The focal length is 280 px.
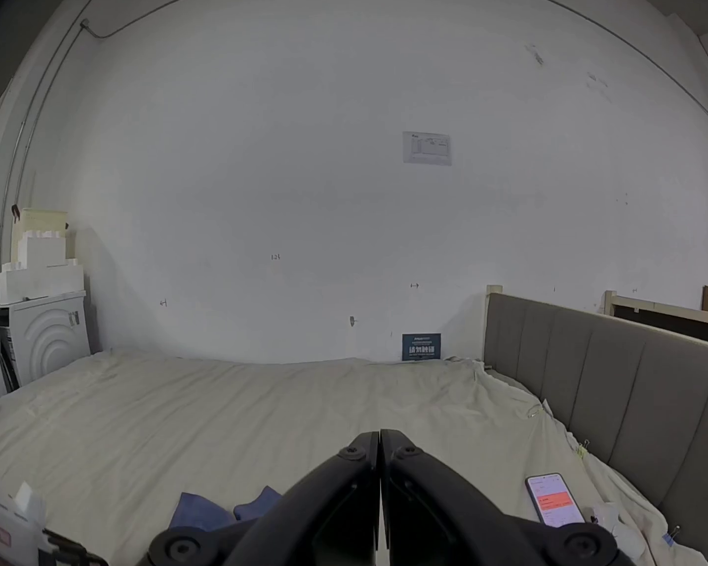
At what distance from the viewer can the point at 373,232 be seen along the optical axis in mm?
1197

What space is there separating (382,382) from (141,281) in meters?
1.334

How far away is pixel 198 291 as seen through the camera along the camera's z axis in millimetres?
1233

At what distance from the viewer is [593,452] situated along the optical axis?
357 mm

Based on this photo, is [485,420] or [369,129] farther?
[369,129]

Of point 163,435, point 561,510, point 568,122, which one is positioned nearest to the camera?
point 561,510

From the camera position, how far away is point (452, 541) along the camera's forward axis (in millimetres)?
43

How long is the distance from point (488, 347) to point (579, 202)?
0.980 m

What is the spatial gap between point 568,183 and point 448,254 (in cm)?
82.4

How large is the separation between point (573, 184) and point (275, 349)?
1741 mm

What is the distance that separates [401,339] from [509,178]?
36.88 inches

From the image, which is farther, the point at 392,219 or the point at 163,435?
the point at 392,219

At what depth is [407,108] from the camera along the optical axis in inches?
45.92

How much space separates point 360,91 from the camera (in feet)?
3.836

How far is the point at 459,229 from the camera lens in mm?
1182

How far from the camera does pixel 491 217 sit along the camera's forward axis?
1.173 metres

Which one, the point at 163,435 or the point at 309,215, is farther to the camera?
the point at 309,215

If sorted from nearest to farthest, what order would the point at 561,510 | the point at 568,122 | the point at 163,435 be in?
the point at 561,510
the point at 163,435
the point at 568,122

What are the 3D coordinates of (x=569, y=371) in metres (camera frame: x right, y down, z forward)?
(0.510, 0.203, 0.509)

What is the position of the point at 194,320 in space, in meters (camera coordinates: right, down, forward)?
(-0.788, 0.162, 1.238)

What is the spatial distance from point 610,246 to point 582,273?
295 mm

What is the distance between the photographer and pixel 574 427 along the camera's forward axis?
1.449ft

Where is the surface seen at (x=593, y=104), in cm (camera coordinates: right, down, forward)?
(145.2, -120.8, 110.2)
